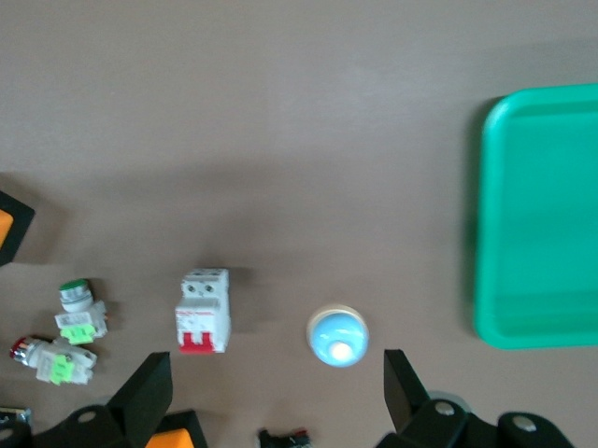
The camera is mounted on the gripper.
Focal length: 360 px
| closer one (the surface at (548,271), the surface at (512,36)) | The surface at (512,36) |
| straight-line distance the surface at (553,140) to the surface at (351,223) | 8.6 inches |
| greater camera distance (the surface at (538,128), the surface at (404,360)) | The surface at (538,128) |
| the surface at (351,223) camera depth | 15.0 inches |
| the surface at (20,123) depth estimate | 14.0 inches |
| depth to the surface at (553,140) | 14.1 inches |
